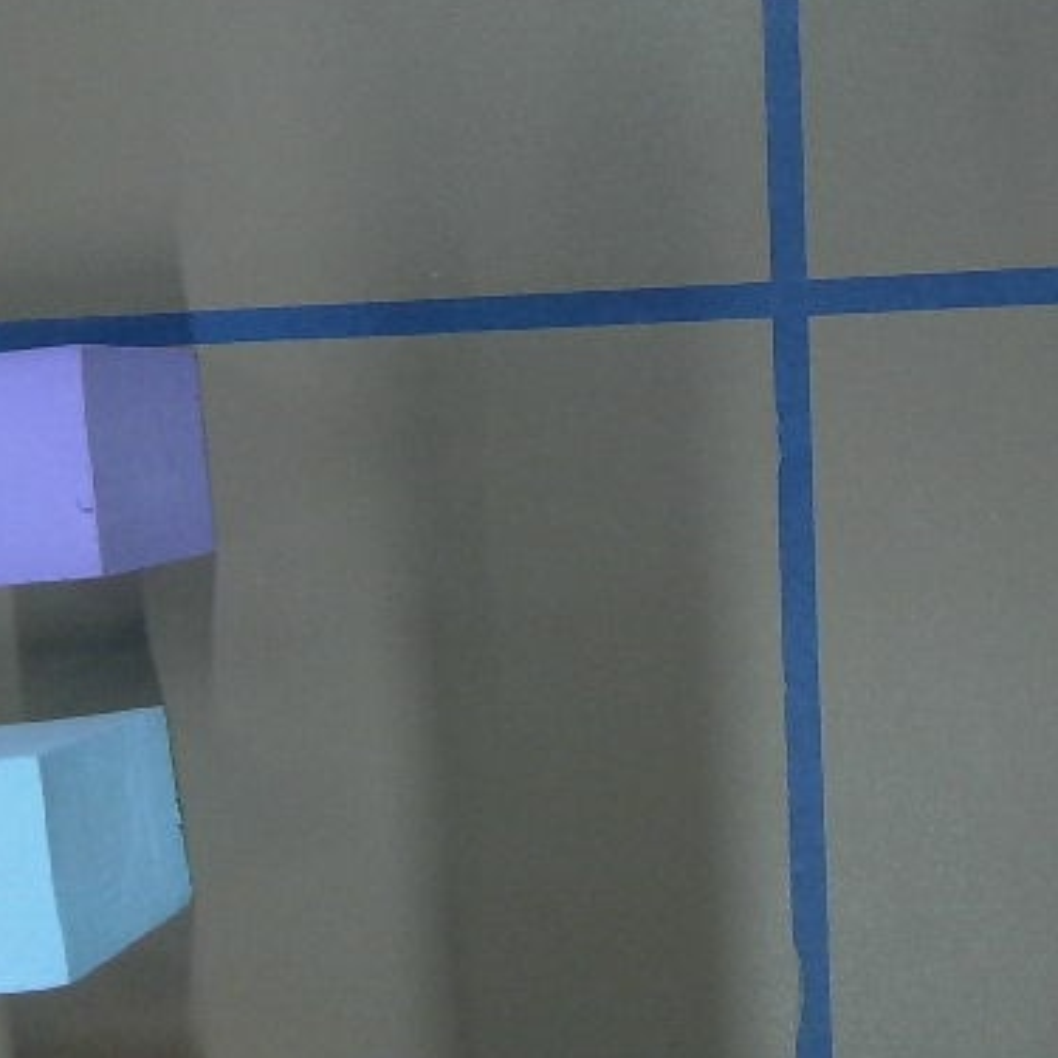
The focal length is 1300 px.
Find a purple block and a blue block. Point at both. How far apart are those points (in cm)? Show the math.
Purple block: at (38, 469), depth ~ 33.5 cm
Blue block: at (15, 853), depth ~ 33.3 cm
Offset across the image ~ 9.9 cm
Depth offset = 33.5 - 33.3 = 0.2 cm
Straight-line distance = sqrt(offset across the image**2 + depth offset**2) = sqrt(9.9**2 + 0.2**2) = 9.9 cm
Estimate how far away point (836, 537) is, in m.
0.366
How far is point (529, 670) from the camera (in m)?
0.379
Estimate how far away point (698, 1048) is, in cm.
37.3
